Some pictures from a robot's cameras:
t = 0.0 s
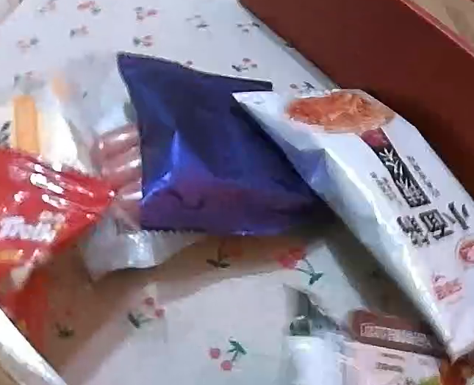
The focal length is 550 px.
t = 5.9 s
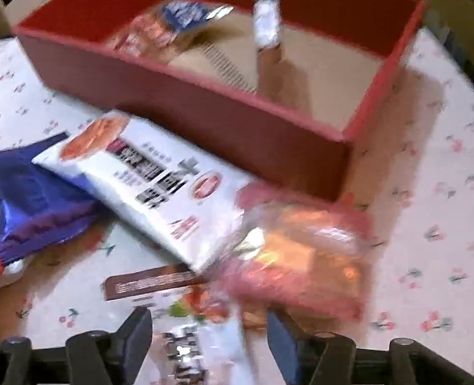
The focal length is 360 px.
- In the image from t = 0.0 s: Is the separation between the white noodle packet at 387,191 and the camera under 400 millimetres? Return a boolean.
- true
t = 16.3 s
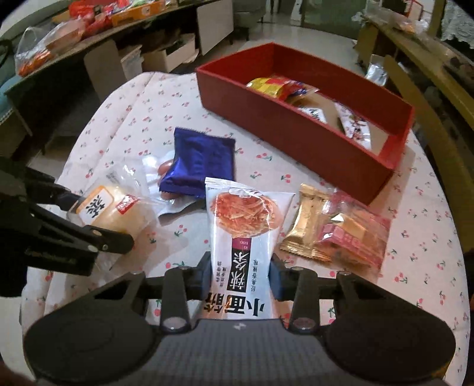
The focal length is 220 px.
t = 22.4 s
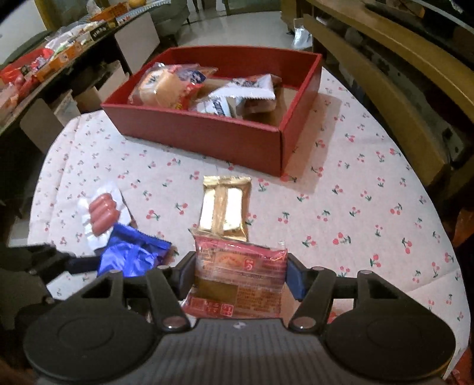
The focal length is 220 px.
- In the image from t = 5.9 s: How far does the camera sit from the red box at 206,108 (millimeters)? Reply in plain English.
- Roughly 194 millimetres.
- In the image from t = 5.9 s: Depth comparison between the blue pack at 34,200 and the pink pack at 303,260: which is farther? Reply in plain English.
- I think the blue pack.
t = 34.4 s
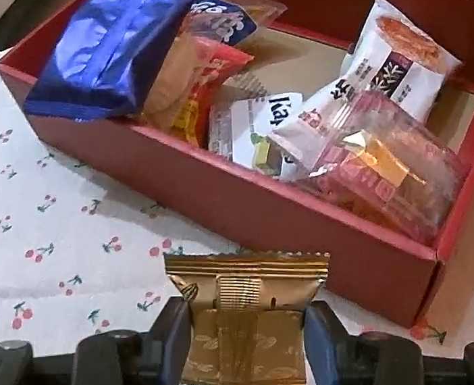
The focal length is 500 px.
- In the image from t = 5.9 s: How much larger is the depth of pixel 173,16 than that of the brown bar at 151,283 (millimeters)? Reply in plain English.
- Pixel 173,16 is 102 millimetres farther back.
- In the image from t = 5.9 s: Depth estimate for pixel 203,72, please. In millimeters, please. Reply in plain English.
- Depth: 285 millimetres.
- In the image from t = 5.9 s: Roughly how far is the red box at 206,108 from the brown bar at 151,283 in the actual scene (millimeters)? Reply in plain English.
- approx 101 millimetres
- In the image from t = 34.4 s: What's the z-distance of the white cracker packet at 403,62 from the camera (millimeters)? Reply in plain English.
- It's roughly 273 millimetres from the lens.
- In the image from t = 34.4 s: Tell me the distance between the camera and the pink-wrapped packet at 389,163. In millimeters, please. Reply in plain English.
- Looks like 234 millimetres.
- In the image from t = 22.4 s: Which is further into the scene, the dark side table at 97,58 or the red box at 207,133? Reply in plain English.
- The farther one is the dark side table.
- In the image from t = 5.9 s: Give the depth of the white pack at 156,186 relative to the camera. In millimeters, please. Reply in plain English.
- About 197 millimetres from the camera.
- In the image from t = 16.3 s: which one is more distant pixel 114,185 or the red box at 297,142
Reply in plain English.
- I'd go with the red box at 297,142.
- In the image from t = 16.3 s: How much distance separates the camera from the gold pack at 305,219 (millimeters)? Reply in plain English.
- It's 212 millimetres away.
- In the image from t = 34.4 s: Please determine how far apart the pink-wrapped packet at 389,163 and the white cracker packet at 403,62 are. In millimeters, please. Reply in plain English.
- That's roughly 76 millimetres.
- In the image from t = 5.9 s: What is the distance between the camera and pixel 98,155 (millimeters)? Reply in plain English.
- 204 millimetres, roughly.
